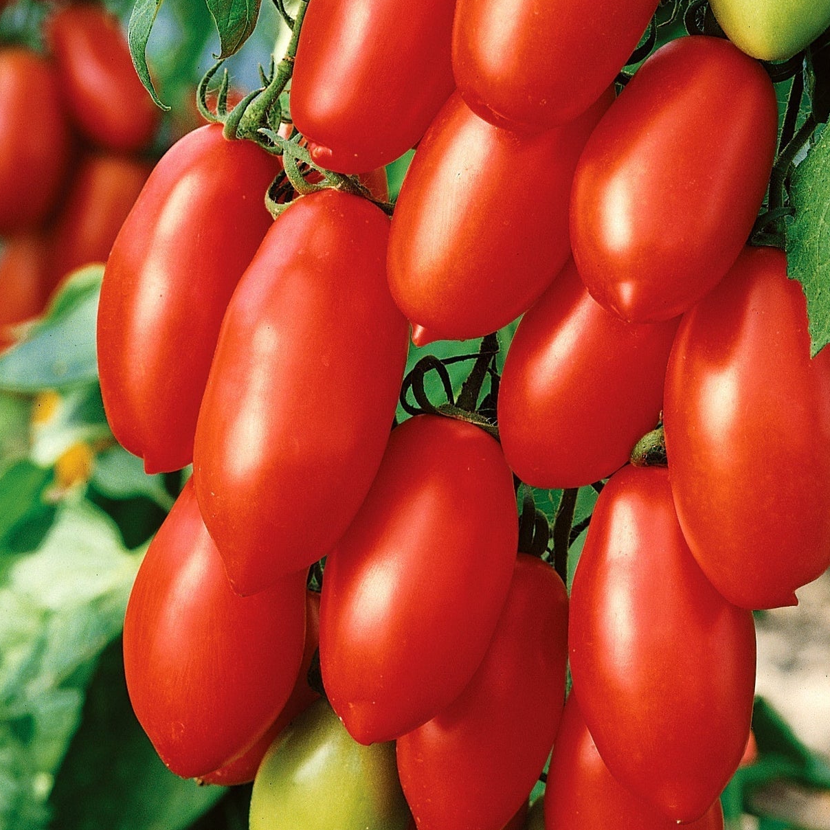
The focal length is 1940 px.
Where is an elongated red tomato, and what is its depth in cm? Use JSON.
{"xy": [299, 391], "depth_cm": 38.5}
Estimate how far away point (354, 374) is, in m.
0.391
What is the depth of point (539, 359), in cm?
39.4
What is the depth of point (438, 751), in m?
0.415
